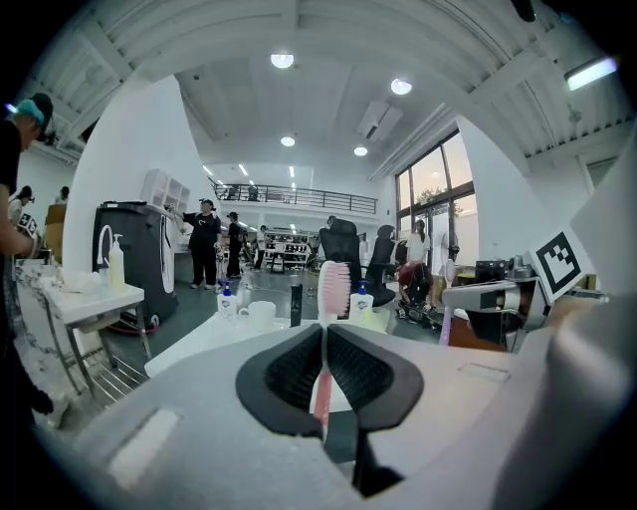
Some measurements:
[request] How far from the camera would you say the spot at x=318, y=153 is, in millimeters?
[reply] 5542
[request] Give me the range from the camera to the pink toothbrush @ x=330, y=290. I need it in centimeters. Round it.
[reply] 11
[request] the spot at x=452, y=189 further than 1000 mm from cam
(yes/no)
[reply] Yes
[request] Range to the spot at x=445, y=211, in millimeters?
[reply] 3365
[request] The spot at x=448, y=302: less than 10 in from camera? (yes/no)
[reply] Yes
